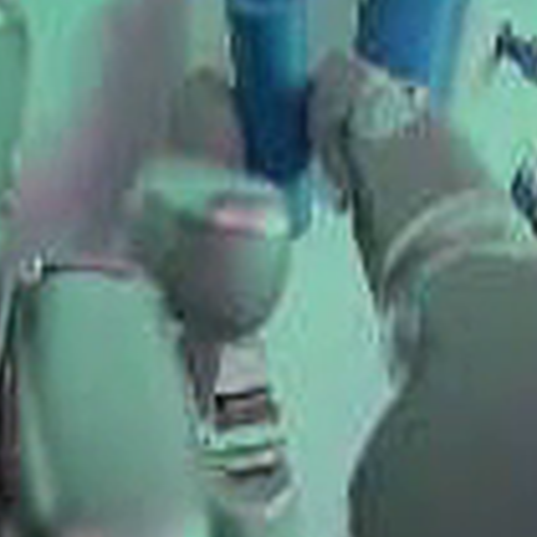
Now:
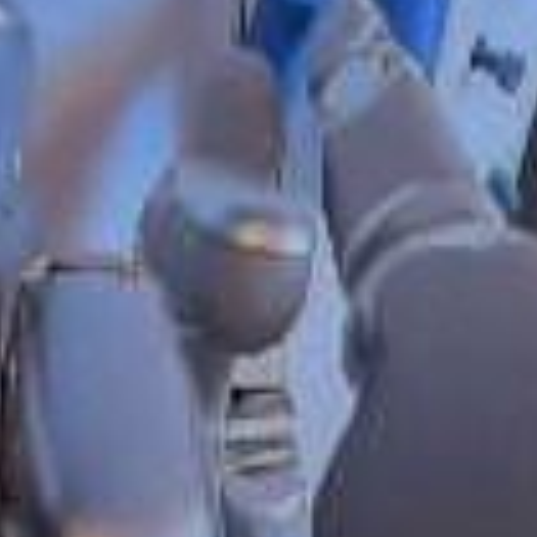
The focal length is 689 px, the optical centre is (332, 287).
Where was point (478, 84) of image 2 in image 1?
[502, 72]
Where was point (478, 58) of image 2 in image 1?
[503, 45]
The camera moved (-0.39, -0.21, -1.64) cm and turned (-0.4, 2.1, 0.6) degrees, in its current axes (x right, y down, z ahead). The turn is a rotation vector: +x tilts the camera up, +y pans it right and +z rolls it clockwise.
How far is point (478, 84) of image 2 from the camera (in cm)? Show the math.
Same point in image 1: (502, 72)
Lens distortion: too large to triangulate
Depth: about 28.7 cm
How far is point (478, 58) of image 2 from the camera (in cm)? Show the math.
Same point in image 1: (503, 45)
Lens distortion: too large to triangulate
Depth: about 26.1 cm
